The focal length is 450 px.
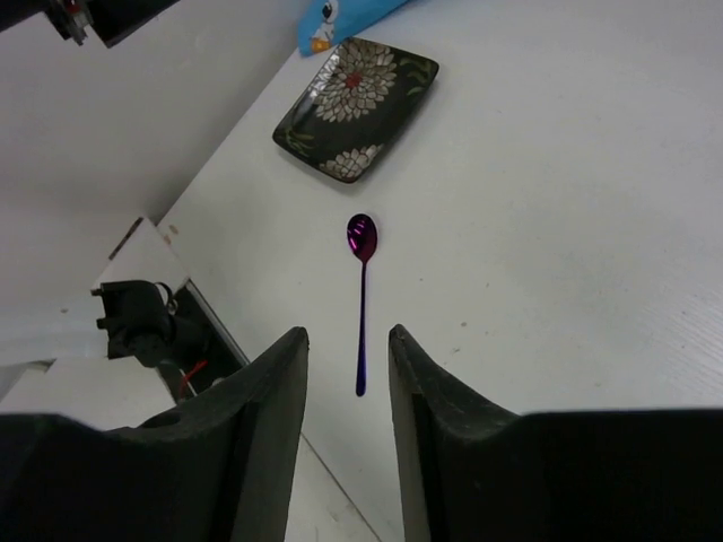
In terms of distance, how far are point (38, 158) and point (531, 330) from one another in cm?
69.2

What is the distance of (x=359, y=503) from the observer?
1.429ft

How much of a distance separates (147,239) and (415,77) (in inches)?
20.09

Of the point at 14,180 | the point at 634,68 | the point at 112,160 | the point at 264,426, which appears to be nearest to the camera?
the point at 264,426

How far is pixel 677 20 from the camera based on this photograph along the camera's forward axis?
0.444 metres

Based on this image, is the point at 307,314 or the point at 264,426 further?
the point at 307,314

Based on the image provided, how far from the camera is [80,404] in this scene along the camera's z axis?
699 mm

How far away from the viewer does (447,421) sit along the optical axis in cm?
7.0

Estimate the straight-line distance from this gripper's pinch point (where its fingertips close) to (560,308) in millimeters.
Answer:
317

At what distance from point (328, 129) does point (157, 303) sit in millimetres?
322

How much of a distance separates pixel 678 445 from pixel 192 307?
0.669 meters

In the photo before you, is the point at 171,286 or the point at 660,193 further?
the point at 171,286

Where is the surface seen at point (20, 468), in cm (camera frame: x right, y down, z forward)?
(-2.4, 1.4, 3.1)

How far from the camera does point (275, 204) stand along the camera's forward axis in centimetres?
63.6

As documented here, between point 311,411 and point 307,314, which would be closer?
point 311,411

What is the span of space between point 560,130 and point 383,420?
35.2cm

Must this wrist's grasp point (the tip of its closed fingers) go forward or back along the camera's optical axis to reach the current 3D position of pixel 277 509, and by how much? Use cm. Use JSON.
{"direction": "back", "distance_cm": 6.1}

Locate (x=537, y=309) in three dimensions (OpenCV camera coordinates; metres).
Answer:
(0.162, 0.033, 0.416)

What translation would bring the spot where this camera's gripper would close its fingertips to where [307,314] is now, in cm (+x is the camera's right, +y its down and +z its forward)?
(-6.3, 3.0, 39.5)

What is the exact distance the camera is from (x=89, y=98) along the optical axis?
0.626 metres

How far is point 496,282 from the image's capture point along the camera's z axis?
44.3cm

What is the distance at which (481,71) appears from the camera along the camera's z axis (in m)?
0.540

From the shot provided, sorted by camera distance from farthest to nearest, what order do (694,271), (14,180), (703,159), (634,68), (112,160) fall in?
(112,160) > (14,180) > (634,68) > (703,159) > (694,271)

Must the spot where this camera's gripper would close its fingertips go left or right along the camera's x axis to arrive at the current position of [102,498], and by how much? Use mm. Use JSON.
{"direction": "left", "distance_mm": 16}

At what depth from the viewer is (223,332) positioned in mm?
602

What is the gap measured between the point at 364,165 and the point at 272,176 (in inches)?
6.73

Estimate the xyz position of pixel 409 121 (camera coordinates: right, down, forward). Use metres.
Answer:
(0.058, -0.195, 0.567)
